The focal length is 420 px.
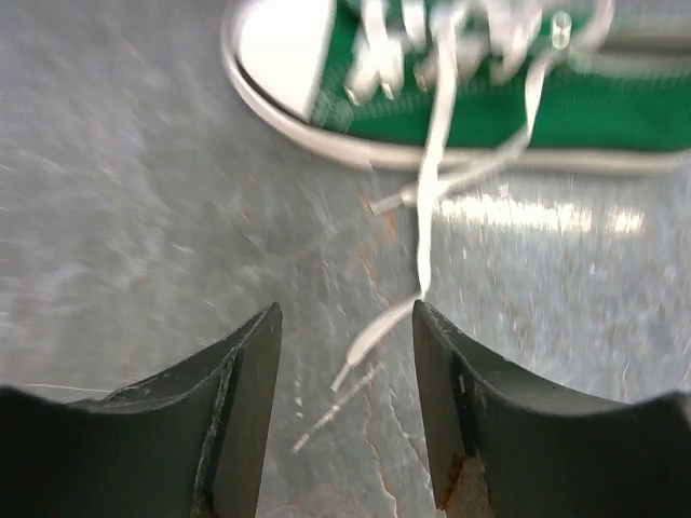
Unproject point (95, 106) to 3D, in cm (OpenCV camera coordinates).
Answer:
(-15.5, -9.3, 25.3)

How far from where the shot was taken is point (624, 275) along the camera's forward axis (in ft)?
0.757

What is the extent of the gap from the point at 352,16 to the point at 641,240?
0.195 m

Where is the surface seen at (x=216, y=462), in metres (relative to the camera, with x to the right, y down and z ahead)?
(-0.025, 0.037, 0.077)

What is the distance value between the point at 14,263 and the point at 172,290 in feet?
0.316

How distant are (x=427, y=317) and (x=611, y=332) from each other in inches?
6.10

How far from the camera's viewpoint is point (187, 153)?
24.8cm

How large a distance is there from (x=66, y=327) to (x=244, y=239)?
0.374 ft

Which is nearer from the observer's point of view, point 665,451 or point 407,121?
point 665,451

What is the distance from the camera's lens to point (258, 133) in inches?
9.73

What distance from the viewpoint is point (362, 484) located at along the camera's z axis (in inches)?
8.87

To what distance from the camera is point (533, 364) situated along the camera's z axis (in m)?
0.228

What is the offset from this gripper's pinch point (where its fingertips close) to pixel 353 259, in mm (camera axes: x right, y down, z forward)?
(3, -19, 88)

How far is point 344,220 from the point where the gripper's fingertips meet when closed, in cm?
10.0

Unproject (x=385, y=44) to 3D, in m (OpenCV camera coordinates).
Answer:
(0.016, -0.099, 0.193)

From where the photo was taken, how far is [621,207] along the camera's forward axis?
0.770 feet

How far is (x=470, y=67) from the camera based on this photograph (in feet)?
0.628

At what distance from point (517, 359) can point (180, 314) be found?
0.188 meters

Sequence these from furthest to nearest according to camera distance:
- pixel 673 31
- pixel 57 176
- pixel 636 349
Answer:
pixel 57 176, pixel 636 349, pixel 673 31

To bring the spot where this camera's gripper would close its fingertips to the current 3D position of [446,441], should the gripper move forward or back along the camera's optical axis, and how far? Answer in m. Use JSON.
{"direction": "back", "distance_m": 0.052}

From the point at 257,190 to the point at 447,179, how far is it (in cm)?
10.8

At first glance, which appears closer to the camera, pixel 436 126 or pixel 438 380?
pixel 438 380

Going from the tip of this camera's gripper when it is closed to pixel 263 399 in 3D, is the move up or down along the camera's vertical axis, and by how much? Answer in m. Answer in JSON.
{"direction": "down", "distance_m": 0.020}

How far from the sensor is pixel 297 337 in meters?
0.234

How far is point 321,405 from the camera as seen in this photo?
0.230 metres

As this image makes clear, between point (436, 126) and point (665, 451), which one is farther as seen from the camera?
point (436, 126)

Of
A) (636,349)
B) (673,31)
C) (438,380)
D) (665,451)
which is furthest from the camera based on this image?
(636,349)
